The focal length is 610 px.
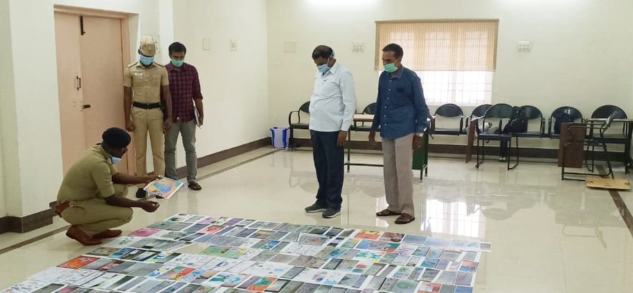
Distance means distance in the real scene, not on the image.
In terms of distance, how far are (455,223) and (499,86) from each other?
4.69 m

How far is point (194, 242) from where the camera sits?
502 centimetres

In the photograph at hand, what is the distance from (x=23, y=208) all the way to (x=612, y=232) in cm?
524

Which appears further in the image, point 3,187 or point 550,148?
point 550,148

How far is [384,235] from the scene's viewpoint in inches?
208

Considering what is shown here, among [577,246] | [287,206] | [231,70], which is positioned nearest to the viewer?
[577,246]

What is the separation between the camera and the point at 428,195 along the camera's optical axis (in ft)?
23.0

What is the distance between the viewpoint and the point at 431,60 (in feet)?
33.0

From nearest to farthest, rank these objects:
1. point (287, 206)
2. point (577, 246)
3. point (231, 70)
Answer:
point (577, 246)
point (287, 206)
point (231, 70)

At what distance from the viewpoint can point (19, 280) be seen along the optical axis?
412cm

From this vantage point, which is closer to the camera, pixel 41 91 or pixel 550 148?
pixel 41 91

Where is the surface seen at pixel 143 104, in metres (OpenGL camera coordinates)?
(-1.88, 0.45, -6.60)

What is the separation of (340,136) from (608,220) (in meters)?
2.75

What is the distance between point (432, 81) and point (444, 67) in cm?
31

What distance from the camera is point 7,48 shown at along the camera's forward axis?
5.13 m

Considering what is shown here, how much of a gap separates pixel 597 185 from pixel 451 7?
3852 mm

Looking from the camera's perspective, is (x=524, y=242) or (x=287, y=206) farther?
(x=287, y=206)

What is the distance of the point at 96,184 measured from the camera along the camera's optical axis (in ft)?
15.4

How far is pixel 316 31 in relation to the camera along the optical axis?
10608mm

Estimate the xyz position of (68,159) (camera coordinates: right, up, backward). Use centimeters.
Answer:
(-264, -14, -645)

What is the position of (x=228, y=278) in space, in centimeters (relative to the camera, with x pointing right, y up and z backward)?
(-60, -91, -417)

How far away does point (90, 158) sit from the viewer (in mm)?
4684

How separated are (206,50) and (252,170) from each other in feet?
5.92
